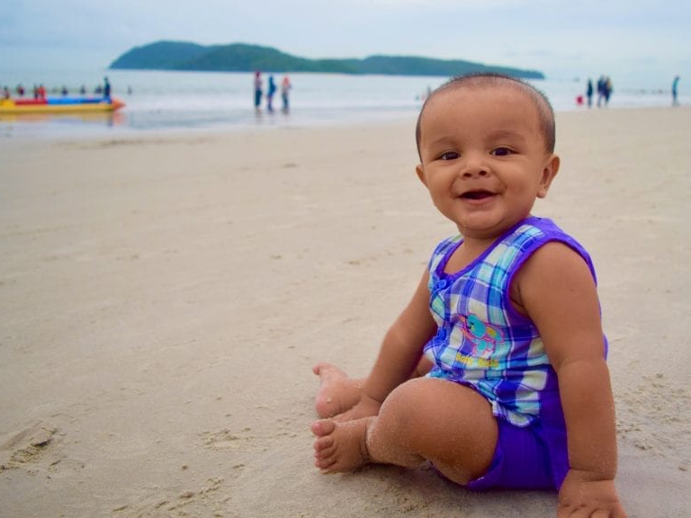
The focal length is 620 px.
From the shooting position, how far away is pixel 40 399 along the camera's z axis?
2.18 m

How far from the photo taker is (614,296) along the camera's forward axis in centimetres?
287

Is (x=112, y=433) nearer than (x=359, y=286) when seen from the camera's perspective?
Yes

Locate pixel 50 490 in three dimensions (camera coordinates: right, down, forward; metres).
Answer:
(-0.77, 0.61, 1.67)

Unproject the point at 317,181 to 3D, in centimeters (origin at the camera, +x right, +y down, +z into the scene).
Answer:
(-30, -83, 664)

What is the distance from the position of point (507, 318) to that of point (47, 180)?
6612mm

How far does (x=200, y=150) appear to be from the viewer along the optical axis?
10.0 m

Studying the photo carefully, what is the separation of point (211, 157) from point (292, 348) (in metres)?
6.91

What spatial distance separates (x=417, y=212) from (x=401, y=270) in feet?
5.06

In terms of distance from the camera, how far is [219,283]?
11.0 ft

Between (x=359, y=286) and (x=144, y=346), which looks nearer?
(x=144, y=346)

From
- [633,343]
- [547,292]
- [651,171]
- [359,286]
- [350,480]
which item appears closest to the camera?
[547,292]

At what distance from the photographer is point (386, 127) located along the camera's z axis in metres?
16.3

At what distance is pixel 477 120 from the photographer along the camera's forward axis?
1491 mm

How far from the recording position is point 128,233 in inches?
177

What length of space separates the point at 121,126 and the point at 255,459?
16551 millimetres

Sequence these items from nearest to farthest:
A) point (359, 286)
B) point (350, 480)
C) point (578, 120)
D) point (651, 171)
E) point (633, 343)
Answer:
point (350, 480)
point (633, 343)
point (359, 286)
point (651, 171)
point (578, 120)

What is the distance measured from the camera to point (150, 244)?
13.8 ft

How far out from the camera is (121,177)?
714 cm

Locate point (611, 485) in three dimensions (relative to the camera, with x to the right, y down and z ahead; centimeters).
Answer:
(60, 51, 136)

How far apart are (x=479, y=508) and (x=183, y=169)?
688cm

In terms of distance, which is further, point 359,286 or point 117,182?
point 117,182

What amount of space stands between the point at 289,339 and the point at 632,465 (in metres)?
1.45
